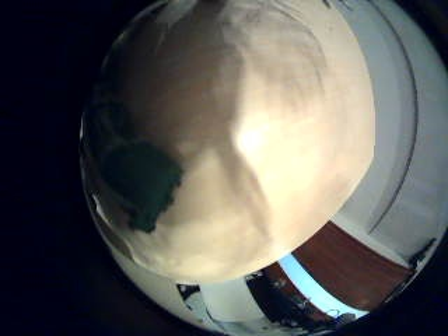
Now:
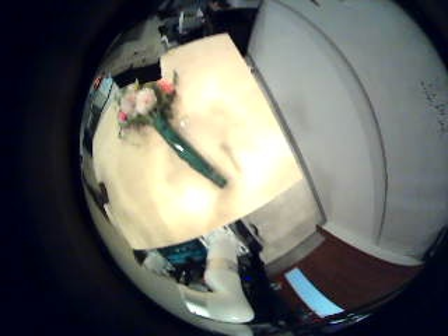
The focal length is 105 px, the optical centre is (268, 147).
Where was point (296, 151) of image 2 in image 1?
hidden
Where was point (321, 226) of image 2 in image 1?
hidden
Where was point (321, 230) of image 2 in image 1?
hidden
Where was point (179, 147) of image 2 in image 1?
out of view
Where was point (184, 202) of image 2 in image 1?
out of view
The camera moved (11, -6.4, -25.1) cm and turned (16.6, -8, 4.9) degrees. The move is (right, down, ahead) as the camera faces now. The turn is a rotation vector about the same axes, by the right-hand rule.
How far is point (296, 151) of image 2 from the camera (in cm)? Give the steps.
Same point in image 1: hidden, so can't triangulate
Depth by eye ≈ 111.9 cm
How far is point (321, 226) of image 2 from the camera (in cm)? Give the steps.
Same point in image 1: hidden, so can't triangulate
Depth by eye ≈ 112.0 cm
